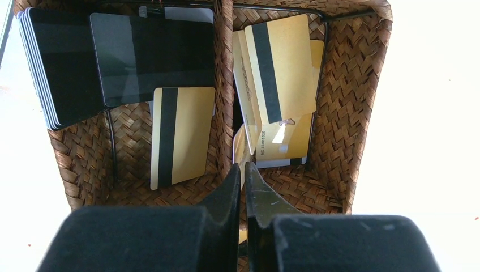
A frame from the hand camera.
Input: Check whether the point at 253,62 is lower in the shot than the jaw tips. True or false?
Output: False.
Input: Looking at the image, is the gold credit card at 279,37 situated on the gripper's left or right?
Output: Right.
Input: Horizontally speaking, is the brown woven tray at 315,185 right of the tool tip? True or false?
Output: True.
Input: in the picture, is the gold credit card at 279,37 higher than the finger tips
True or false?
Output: True.
